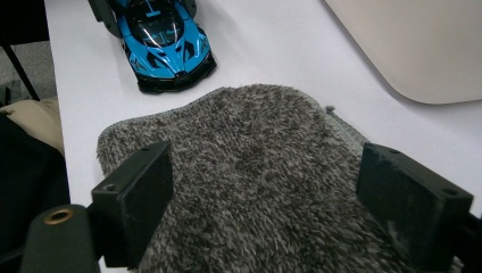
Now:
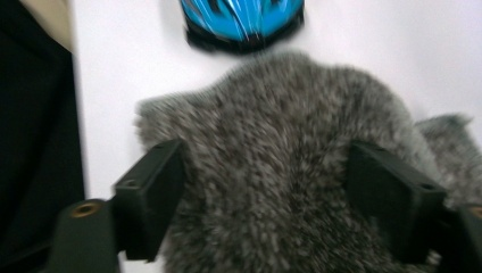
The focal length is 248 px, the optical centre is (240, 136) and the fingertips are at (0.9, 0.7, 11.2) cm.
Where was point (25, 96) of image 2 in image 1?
[15, 186]
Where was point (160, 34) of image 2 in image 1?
[122, 91]
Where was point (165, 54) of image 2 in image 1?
[127, 102]
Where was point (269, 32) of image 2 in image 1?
[191, 69]
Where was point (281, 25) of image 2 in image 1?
[197, 64]
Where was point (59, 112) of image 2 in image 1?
[45, 193]
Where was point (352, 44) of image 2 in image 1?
[256, 74]
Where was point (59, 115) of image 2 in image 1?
[45, 196]
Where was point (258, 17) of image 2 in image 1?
[182, 63]
